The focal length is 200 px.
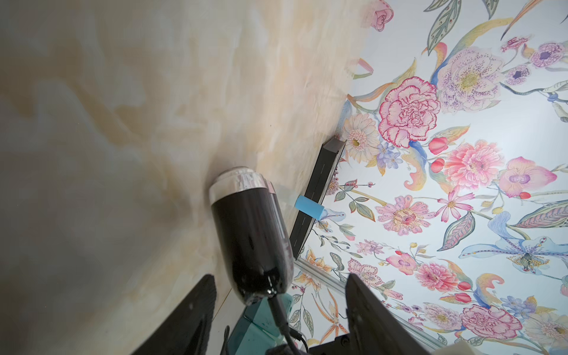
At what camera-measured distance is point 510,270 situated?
0.555m

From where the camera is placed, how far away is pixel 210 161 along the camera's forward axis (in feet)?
0.361

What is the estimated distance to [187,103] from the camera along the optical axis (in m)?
0.082

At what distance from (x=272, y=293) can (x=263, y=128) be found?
0.339 ft

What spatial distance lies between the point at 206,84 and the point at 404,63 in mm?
511

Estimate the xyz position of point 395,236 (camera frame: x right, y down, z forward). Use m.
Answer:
(0.388, 0.201, 0.674)

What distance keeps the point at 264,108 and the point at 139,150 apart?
0.088m

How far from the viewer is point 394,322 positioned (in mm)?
67

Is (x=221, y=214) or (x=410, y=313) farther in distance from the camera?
(x=410, y=313)

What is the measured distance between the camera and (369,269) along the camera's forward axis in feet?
2.665

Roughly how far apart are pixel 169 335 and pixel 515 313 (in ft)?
3.264

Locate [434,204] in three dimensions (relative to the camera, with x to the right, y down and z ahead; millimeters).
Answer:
(434, 83, 564)

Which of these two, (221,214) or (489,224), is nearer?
(221,214)

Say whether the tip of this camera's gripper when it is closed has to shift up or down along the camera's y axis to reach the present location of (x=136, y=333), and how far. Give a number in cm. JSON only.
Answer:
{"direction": "down", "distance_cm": 3.2}

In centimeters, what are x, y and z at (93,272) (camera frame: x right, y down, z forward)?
(-6.9, 3.4, 7.3)

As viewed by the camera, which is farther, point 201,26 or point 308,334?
point 308,334

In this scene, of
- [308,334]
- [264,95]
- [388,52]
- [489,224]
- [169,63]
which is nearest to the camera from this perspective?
[169,63]

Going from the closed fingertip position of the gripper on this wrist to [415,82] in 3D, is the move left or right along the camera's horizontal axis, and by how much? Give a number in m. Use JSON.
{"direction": "right", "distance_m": 0.306}

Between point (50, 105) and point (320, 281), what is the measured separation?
106.4 cm

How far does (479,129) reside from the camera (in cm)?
44.1

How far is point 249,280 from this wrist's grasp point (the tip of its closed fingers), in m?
0.018

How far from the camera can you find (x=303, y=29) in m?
0.150

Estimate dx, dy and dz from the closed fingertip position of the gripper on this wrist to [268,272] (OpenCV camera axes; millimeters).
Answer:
(-7, -3, 7)

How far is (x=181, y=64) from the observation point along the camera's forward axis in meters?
0.073

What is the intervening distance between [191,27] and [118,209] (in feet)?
0.220

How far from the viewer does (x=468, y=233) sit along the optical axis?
0.560 m

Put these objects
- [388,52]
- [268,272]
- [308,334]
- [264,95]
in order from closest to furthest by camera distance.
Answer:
[268,272]
[264,95]
[388,52]
[308,334]
